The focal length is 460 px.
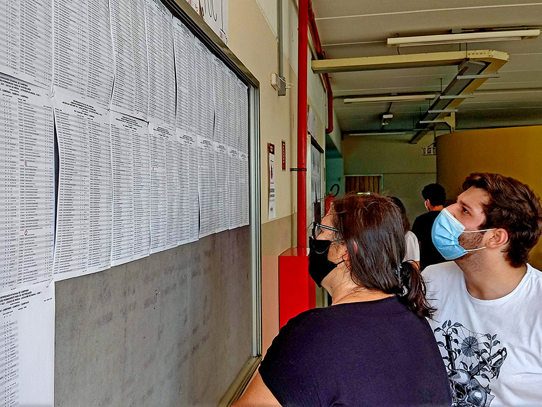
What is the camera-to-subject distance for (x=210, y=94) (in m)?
1.44

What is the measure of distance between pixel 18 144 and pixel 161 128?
1.55ft

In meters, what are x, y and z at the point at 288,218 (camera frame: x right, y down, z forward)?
(0.12, 0.10, 3.14)

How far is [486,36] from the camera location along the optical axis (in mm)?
3992

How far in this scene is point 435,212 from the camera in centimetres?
363

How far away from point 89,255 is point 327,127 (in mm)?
5819

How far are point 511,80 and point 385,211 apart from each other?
641 cm

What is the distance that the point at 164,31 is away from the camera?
1.11 metres

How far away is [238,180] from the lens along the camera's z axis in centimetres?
178

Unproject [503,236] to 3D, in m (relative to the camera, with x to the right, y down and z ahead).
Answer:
(0.79, 0.11, 1.56)

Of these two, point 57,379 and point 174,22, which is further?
point 174,22

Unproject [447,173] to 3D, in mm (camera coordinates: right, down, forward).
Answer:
(2979, -505, 7717)

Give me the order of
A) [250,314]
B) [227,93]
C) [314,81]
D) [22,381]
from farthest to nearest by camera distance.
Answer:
[314,81] → [250,314] → [227,93] → [22,381]

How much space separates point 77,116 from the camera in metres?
0.74

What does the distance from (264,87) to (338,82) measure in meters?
4.17

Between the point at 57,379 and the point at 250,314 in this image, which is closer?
the point at 57,379

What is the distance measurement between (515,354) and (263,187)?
1.27 meters

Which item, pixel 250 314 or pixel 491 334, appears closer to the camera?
pixel 491 334

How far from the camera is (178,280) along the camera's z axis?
47.0 inches

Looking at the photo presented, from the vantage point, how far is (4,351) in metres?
0.58

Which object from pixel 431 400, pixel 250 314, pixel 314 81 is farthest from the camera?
pixel 314 81

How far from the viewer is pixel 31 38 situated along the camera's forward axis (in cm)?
63

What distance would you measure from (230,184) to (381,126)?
9.47 meters
